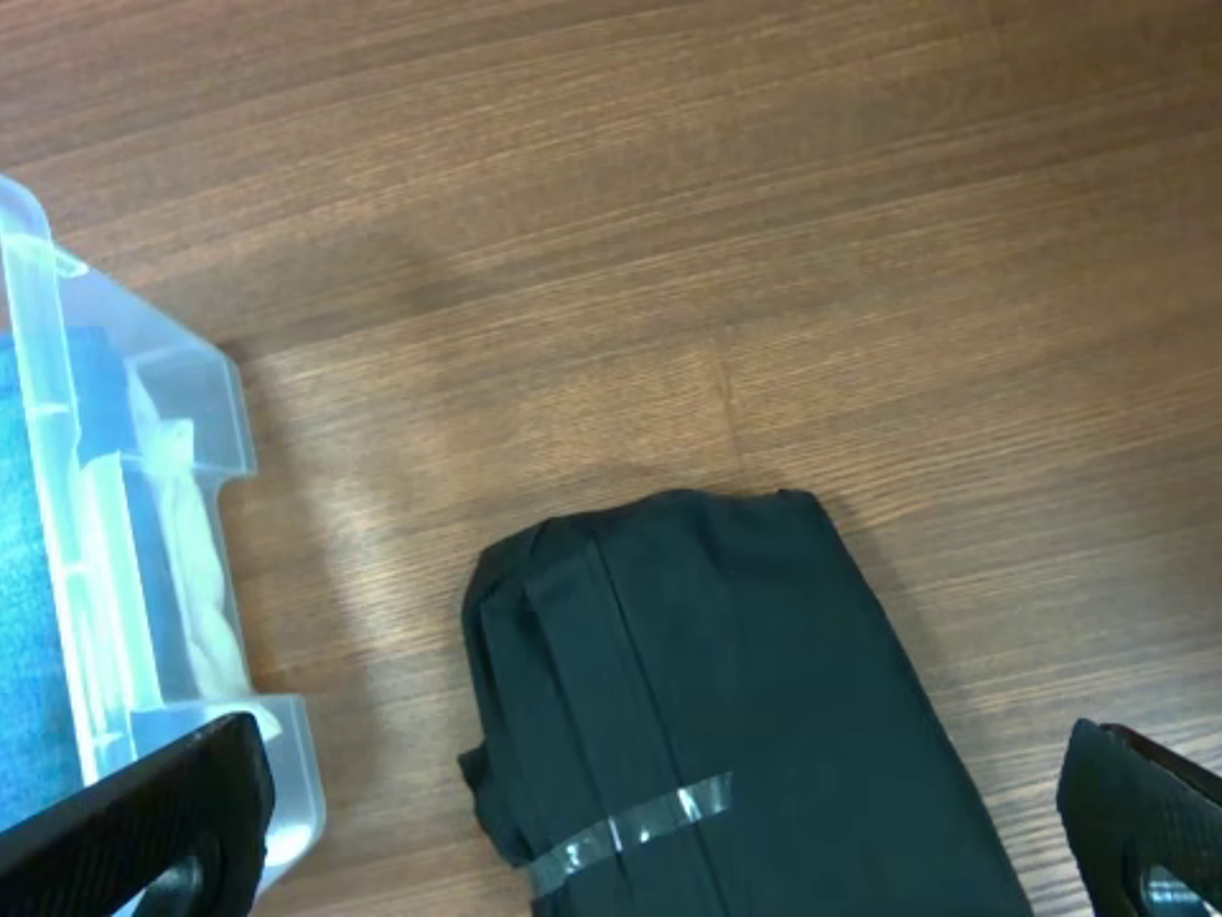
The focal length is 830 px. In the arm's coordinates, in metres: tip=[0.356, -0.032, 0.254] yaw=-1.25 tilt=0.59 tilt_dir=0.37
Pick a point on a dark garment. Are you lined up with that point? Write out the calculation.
Dark garment: at (683, 648)
Where the gripper would land: (707, 639)
Offset right in the picture ~ -0.009 m
Offset up in the picture ~ -0.003 m
Picture right, in the arm's axes = (cos(yaw), sin(yaw)) = (cos(-1.25), sin(-1.25)) = (0.315, -0.949)
Picture up, in the arm's axes = (-sin(yaw), cos(yaw)) = (0.949, 0.315)
Move = offset right * picture right + offset up * picture up = -0.009 * (0.315, -0.949) + (-0.003) * (0.949, 0.315) = (-0.006, 0.008) m
Target = tip + move = (0.356, -0.032) + (-0.006, 0.008) = (0.350, -0.024) m
Length of the move = sqrt((-0.006)**2 + 0.008**2) = 0.010 m
Lined up (within 0.02 m)? 0.010 < 0.02, so yes
